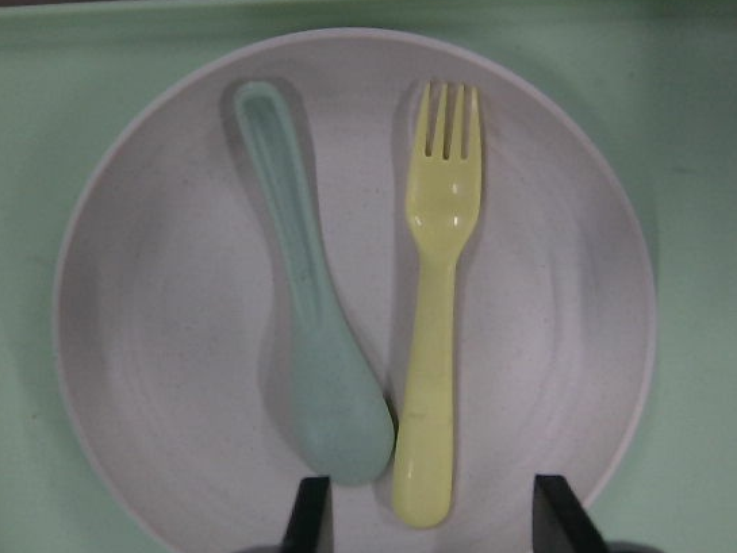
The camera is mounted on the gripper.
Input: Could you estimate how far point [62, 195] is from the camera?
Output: 8.8 in.
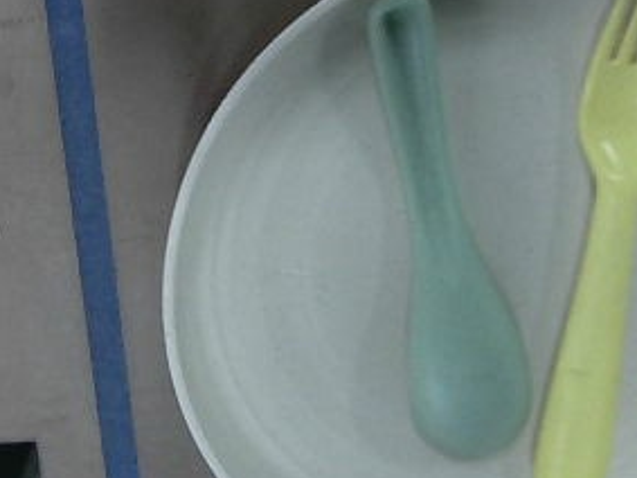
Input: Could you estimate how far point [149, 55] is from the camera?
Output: 11.0 in.
